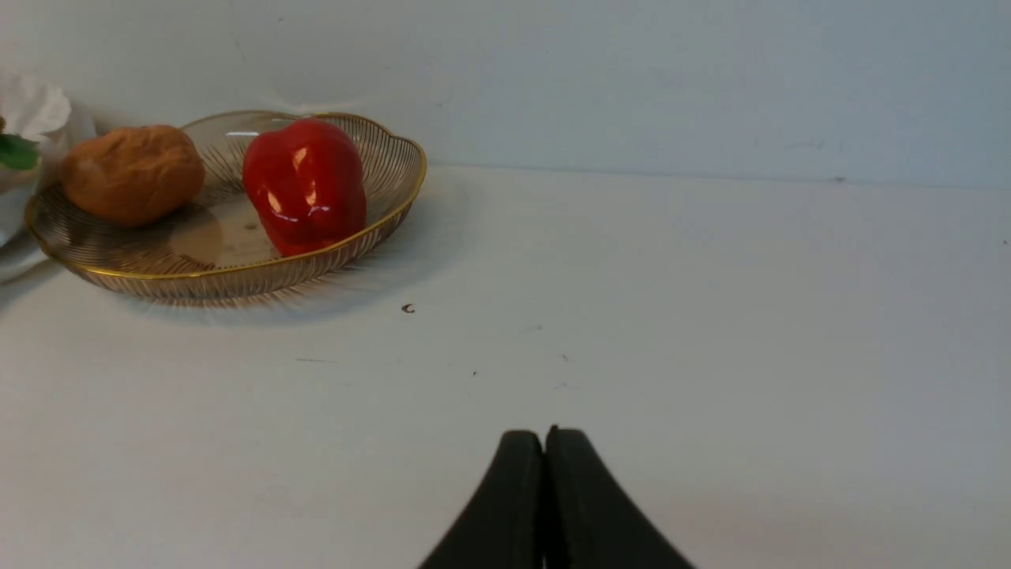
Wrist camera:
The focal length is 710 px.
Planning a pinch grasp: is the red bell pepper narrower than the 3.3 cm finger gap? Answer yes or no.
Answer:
no
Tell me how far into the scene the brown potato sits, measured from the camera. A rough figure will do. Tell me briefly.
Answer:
It's about 45 cm away.
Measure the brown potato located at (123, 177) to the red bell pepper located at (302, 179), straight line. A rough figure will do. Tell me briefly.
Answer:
My estimate is 12 cm.
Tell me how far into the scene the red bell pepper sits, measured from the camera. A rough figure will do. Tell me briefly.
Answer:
The red bell pepper sits about 43 cm away.
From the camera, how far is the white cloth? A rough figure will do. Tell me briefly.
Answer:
Its depth is about 51 cm.
